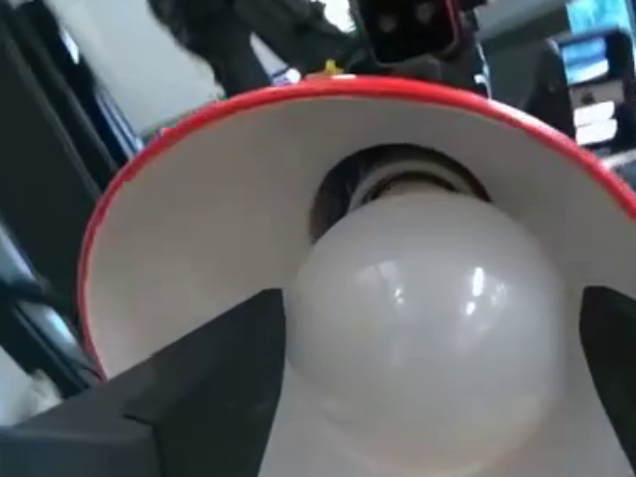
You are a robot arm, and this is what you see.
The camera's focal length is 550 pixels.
Find the distance between the surface at x=26, y=373 and the camera. (in meters)
=> around 0.674 meters
Find the distance between the red lamp shade near x=177, y=200 and the camera. (in meters)
=> around 0.123 meters
Find the distance between the surface at x=316, y=464 and the camera. (in meters)
=> around 0.145 meters
Find the distance between the surface at x=166, y=210 and the camera. (in meters)
=> around 0.124 meters
Find the distance between the surface at x=271, y=403 and the camera. (in meters)
=> around 0.097 meters
Find the distance between the surface at x=388, y=69 and the camera. (in meters)
=> around 0.262 meters
Depth reading at the surface at x=14, y=52 (meters)?
=> around 2.472 meters
the depth at the surface at x=542, y=96 (meters)?
=> around 0.227 meters
